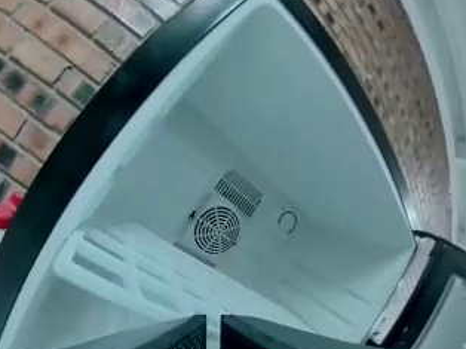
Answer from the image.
How wide do my fingers need to spread to hold the round fan vent? Give it in centimetres.
Answer:
8 cm
Checking: how far is the round fan vent from my camera right now? Give it in centimetres.
Answer:
36 cm
